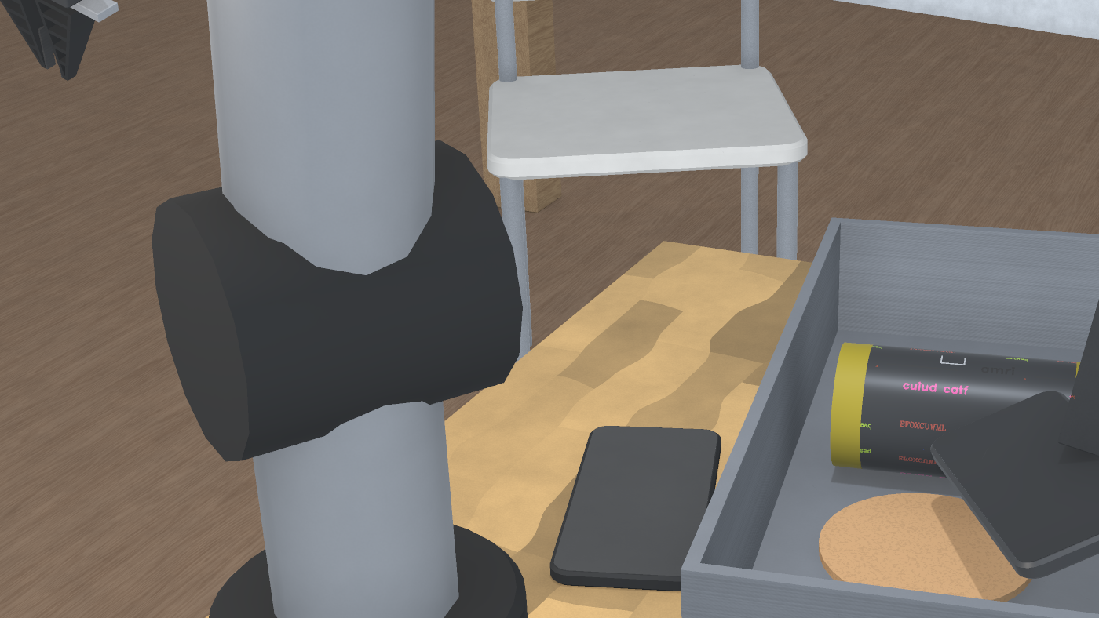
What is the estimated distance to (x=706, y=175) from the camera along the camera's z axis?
3.48 m

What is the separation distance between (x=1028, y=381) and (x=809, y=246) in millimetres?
2299

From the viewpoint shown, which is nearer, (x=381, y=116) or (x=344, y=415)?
(x=381, y=116)

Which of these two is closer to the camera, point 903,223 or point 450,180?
point 450,180

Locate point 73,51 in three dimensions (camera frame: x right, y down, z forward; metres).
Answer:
(-0.282, -0.153, 0.964)

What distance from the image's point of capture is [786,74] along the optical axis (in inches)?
163.95

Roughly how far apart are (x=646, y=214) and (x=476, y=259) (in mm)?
2670

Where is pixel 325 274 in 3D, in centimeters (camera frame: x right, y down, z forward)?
(-8.3, -1.3, 60.0)

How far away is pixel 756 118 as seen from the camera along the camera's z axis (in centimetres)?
231.0

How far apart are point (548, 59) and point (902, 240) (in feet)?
7.64

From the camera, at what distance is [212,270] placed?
1.937ft

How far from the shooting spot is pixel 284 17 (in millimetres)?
550

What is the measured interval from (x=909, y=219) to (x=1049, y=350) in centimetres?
225.7

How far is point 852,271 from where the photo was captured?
39.17 inches

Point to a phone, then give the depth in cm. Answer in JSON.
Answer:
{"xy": [1027, 484], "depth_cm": 71.8}

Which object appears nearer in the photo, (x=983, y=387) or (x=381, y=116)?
(x=381, y=116)

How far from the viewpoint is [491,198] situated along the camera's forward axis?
63.6cm

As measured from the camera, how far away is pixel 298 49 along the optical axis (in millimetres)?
555
